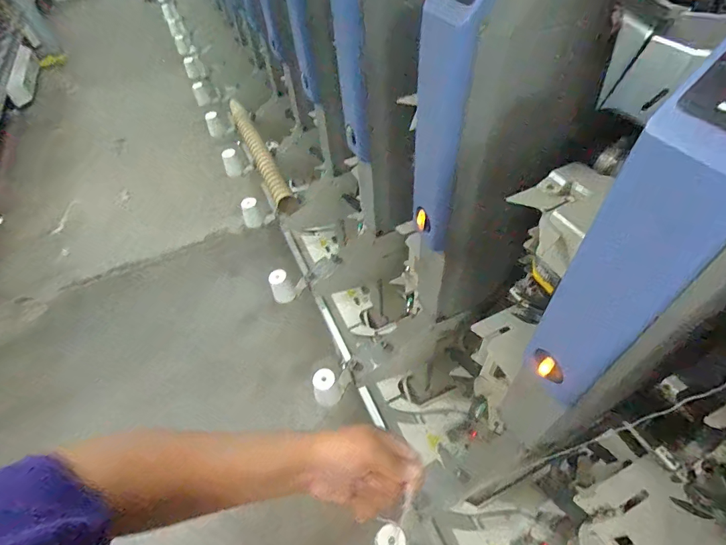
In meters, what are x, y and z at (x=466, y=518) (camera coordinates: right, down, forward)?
(0.290, 0.687, 1.079)

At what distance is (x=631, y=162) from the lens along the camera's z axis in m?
0.309

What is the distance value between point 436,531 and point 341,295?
0.856 metres

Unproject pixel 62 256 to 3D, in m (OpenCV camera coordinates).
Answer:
(-1.463, -0.079, 1.878)

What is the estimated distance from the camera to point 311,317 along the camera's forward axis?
1712 millimetres

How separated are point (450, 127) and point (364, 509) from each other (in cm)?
47.6

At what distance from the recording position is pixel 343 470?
0.347 m

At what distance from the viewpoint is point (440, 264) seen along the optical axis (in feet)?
2.523

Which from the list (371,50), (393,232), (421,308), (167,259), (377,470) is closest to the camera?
(377,470)

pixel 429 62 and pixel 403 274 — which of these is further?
pixel 403 274

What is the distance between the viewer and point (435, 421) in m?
1.274

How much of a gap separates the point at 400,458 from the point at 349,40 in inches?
27.93

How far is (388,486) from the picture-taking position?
0.348m

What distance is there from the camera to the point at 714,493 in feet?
1.557

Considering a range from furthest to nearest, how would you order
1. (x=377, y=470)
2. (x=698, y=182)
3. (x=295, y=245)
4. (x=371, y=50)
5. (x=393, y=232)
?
(x=295, y=245) > (x=393, y=232) > (x=371, y=50) > (x=377, y=470) > (x=698, y=182)

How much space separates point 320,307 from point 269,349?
0.372 meters

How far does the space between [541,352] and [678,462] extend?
0.241 metres

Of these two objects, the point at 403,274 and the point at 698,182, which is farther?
the point at 403,274

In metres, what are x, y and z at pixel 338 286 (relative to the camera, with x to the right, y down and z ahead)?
(-0.076, 0.043, 1.214)

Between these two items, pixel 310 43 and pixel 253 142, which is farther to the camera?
pixel 253 142

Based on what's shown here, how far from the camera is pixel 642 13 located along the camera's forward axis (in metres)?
0.402

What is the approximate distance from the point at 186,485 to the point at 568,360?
435 millimetres

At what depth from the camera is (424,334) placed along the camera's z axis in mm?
938
